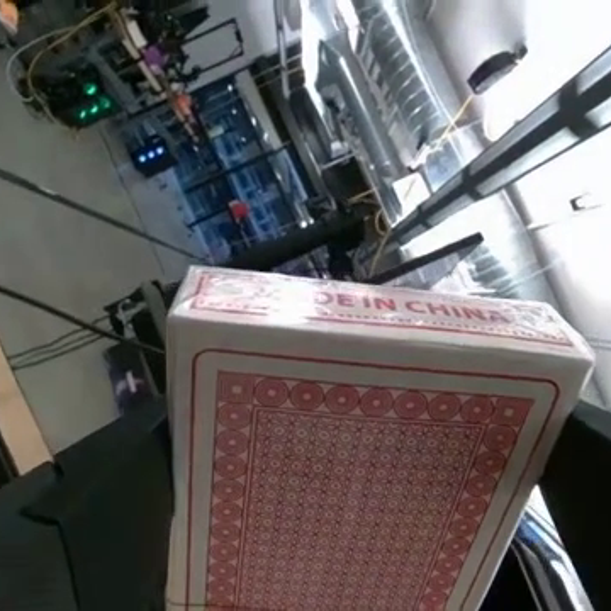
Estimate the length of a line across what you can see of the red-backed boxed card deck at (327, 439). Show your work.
True size ≈ 6.3 cm
Edge pixels: (171, 438), (555, 441)
Size in pixels = √((555 - 171)² + (441 - 438)²) = 384 px
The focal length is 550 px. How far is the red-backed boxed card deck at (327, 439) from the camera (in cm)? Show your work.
Distance from the camera = focal length × true size / size in pixels = 550 × 6.3 / 384 = 9.0 cm
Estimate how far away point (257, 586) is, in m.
0.10
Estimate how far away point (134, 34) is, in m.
4.31
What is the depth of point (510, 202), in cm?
434.2
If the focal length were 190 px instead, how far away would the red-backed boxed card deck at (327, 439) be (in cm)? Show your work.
Distance from the camera = focal length × true size / size in pixels = 190 × 6.3 / 384 = 3.1 cm
